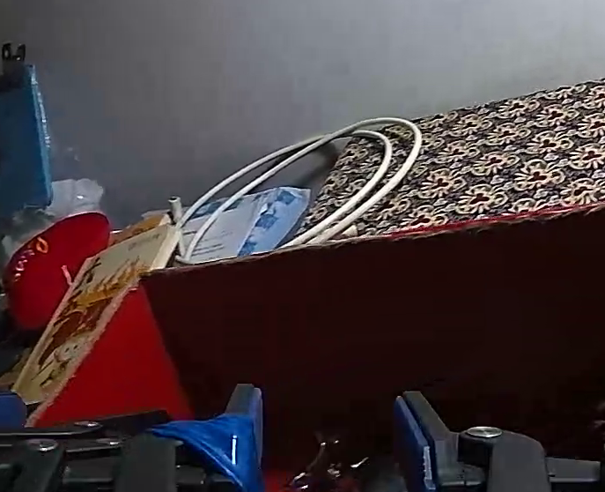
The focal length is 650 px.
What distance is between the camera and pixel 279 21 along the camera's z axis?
0.643 metres

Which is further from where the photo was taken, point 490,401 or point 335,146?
point 335,146

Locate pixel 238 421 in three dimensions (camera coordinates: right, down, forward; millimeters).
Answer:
(-11, 29, 105)

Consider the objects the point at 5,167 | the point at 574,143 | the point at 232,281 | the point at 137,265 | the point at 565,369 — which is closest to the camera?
the point at 565,369

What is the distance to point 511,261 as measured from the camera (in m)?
0.254

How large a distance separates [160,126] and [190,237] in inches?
6.81

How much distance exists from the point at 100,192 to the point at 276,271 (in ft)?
1.992

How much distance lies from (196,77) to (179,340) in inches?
17.18

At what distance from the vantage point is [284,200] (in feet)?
2.192

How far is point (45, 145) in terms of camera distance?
76.3 cm

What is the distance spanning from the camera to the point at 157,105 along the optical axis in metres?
0.762

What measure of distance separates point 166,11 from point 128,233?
25.7cm

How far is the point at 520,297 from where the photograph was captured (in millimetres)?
263

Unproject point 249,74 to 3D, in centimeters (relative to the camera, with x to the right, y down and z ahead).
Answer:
(-5.8, -18.6, 69.6)

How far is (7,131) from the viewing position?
785 mm

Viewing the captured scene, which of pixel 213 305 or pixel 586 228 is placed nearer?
pixel 586 228

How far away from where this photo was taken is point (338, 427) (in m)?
0.350

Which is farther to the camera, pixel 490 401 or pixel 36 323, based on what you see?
pixel 36 323

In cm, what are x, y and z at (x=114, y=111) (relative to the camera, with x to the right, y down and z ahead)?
(-23.7, -16.7, 78.7)

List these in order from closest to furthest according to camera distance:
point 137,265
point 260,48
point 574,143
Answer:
point 574,143 < point 137,265 < point 260,48

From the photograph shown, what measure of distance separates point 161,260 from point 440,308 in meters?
0.346

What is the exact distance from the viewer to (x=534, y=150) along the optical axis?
508 millimetres
